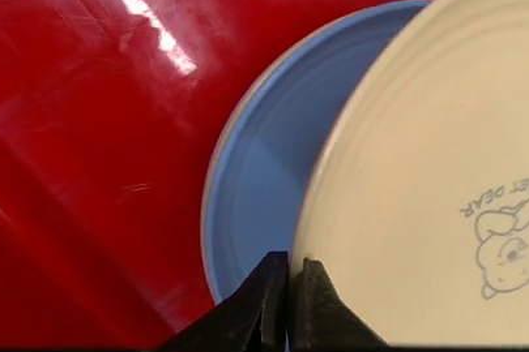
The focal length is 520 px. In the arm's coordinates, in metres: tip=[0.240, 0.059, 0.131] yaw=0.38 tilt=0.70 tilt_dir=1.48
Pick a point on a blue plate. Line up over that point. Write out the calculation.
Blue plate: at (268, 166)
Going straight down, the gripper lands at: (231, 198)
Gap right in the picture: about 0.019 m
Gap up in the picture: about 0.013 m
Picture right, in the arm's axes = (cos(yaw), sin(yaw)) = (cos(0.38), sin(0.38)) = (0.929, 0.371)
Picture up, in the arm's axes = (-sin(yaw), cos(yaw)) = (-0.371, 0.929)
Move = gap right * picture right + gap up * picture up = 0.019 * (0.929, 0.371) + 0.013 * (-0.371, 0.929) = (0.013, 0.019) m
Goal = tip + move = (0.240, 0.059) + (0.013, 0.019) = (0.253, 0.078) m
Length of the move = sqrt(0.013^2 + 0.019^2) = 0.023 m
Lined up before the move (within 0.02 m)? 0.023 >= 0.02, so no
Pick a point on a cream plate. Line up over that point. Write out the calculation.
Cream plate: at (523, 153)
Going straight down, the gripper lands at: (231, 198)
Gap right in the picture: about 0.082 m
Gap up in the picture: about 0.029 m
Picture right, in the arm's axes = (cos(yaw), sin(yaw)) = (cos(0.38), sin(0.38)) = (0.929, 0.371)
Picture up, in the arm's axes = (-sin(yaw), cos(yaw)) = (-0.371, 0.929)
Move = gap right * picture right + gap up * picture up = 0.082 * (0.929, 0.371) + 0.029 * (-0.371, 0.929) = (0.065, 0.057) m
Goal = tip + move = (0.240, 0.059) + (0.065, 0.057) = (0.305, 0.116) m
Length of the move = sqrt(0.065^2 + 0.057^2) = 0.086 m
Lined up before the move (within 0.02 m)? 0.086 >= 0.02, so no
